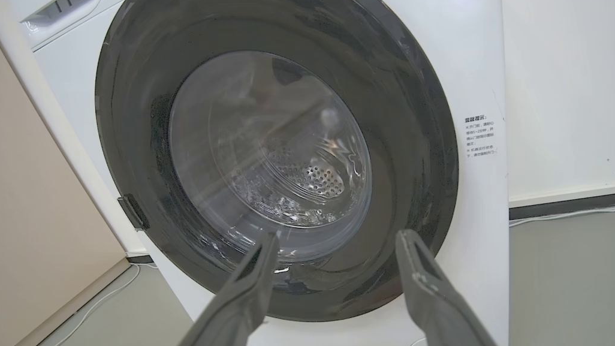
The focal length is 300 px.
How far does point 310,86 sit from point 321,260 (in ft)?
0.72

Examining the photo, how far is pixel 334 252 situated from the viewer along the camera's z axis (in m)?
0.37

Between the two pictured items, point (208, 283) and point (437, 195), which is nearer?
point (437, 195)

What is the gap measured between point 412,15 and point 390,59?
0.148ft

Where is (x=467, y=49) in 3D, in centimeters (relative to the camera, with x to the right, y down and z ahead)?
(14.6, -11.2, 25.6)

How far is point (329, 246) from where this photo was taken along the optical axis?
0.38 metres

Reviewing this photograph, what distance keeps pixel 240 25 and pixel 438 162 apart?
0.24 metres

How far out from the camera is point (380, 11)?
0.824ft

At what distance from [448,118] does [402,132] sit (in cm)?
4.4

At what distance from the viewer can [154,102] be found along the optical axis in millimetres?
361

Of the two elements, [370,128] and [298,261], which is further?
[298,261]

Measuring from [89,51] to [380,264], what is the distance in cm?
43.4

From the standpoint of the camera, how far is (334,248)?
0.37 metres

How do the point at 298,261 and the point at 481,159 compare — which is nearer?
the point at 481,159

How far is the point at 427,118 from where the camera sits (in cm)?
26.9

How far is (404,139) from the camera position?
0.922 ft

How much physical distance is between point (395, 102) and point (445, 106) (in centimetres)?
4.7

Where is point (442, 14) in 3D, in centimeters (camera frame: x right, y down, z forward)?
(12.0, -14.0, 25.2)

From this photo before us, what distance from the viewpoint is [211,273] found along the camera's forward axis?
464 mm

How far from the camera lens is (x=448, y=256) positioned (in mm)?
344

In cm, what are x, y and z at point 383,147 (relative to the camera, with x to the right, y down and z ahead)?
(7.9, -2.6, 29.4)
